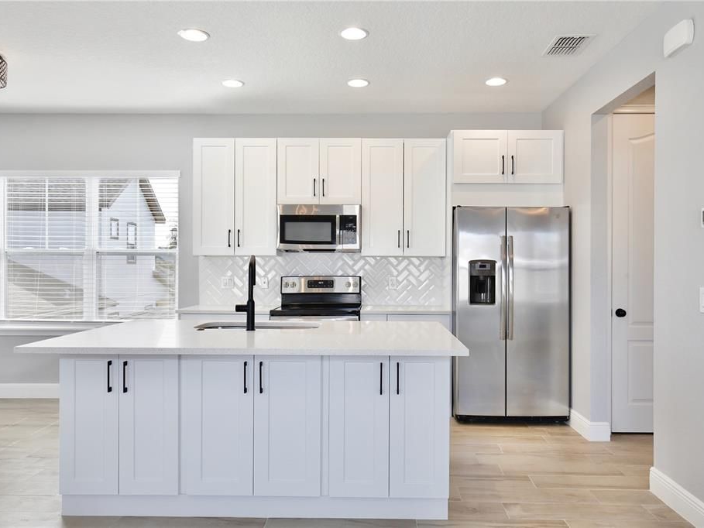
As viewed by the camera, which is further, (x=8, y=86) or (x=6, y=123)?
(x=6, y=123)

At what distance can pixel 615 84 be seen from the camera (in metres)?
3.32

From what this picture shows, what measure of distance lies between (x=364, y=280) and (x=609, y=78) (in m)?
2.64

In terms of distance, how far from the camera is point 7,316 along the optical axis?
514 centimetres

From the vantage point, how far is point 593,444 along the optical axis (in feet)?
12.0

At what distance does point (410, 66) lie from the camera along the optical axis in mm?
3684

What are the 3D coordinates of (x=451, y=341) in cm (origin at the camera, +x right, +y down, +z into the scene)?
(49, 38, 252)

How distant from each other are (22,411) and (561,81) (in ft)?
17.3

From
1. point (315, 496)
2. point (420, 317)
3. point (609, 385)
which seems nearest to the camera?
point (315, 496)

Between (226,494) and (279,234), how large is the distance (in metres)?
2.48

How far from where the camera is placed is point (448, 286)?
4.77 m

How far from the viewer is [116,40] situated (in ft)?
10.9

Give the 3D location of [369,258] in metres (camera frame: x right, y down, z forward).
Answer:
(0.17, -0.05, 4.95)

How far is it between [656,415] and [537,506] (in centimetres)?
84

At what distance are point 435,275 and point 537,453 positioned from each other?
1.93m

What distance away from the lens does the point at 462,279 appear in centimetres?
421

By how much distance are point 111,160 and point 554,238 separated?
416 cm

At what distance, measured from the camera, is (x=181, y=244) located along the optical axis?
506 cm

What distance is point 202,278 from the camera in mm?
5030

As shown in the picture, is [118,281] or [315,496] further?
[118,281]

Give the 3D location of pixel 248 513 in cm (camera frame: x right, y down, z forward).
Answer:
(-51, 123, 256)

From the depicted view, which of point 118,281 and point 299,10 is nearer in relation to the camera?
point 299,10

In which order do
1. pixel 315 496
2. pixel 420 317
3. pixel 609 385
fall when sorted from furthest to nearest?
pixel 420 317, pixel 609 385, pixel 315 496
